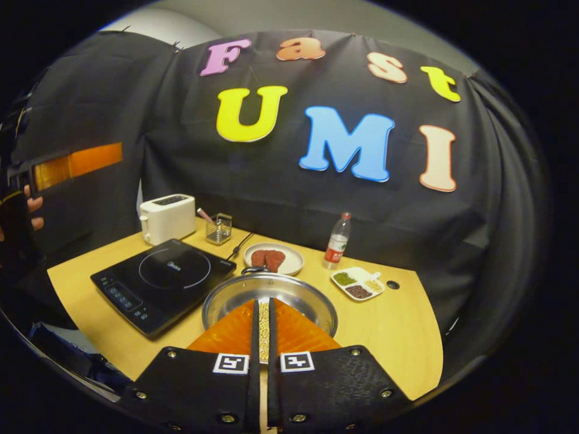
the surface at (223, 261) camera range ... 51.0cm
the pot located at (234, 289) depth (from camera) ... 39.9cm
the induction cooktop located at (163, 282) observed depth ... 35.2cm
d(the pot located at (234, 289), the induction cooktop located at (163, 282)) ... 17.1cm
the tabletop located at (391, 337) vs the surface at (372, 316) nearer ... the tabletop located at (391, 337)
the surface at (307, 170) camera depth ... 73.4cm
